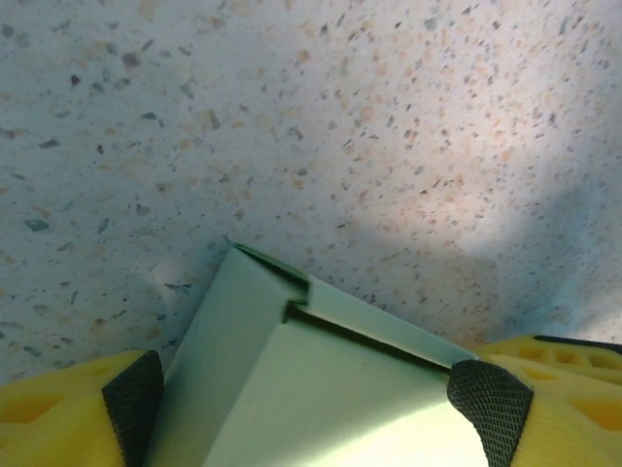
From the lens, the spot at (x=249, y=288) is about 87 millimeters away.
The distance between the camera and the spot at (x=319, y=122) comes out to 104 millimeters.
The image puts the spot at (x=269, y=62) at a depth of 93 millimeters.
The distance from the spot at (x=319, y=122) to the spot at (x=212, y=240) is 43 millimeters.
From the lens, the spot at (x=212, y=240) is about 100 millimeters away.
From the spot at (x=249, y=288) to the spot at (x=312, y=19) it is 68 millimeters.
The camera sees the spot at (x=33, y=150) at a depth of 77 millimeters.
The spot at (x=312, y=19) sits 94 millimeters from the camera.
